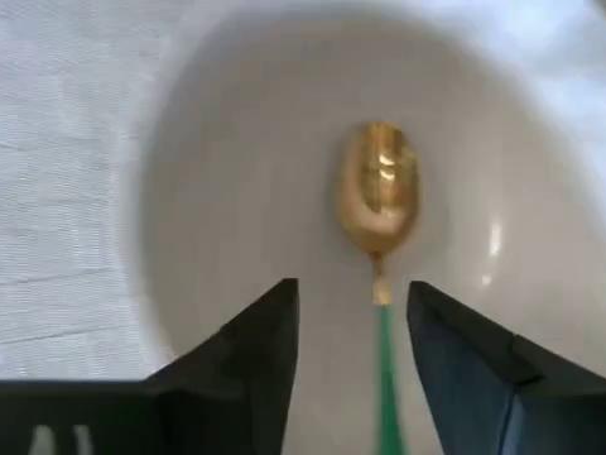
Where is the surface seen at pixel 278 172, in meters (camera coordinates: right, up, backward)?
(-0.010, 0.023, -0.171)

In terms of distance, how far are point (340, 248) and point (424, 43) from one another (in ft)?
0.32

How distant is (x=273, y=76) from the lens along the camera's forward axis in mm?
172

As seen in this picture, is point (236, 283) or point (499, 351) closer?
point (499, 351)

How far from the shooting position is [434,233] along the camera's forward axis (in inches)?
6.93

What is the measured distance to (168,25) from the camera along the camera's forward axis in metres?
0.17

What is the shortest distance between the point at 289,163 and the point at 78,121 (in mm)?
86

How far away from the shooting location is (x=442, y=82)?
17.7cm

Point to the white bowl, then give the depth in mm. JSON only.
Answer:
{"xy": [220, 152], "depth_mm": 170}

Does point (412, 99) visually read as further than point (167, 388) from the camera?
Yes

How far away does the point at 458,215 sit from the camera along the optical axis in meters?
0.17

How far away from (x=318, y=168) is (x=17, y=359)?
0.14 m

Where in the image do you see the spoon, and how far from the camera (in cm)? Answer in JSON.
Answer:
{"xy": [379, 240], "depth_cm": 15.9}

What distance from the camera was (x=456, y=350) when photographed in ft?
0.25

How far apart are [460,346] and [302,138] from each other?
0.12 m

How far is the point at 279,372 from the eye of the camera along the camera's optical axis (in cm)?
7.8

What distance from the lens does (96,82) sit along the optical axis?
16.7 cm

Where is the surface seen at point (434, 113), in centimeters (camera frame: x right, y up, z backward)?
(5.7, 4.9, -17.4)

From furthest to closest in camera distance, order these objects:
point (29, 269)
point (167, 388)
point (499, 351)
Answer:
point (29, 269) → point (499, 351) → point (167, 388)
